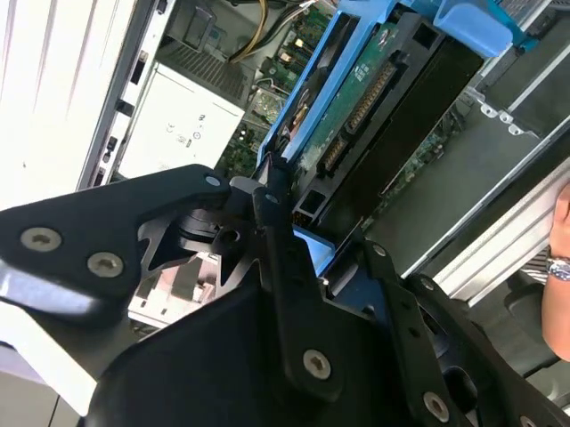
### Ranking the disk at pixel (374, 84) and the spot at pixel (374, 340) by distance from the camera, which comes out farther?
the disk at pixel (374, 84)

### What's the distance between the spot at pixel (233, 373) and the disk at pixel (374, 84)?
0.089 meters

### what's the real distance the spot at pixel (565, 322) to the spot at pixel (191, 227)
0.795 meters

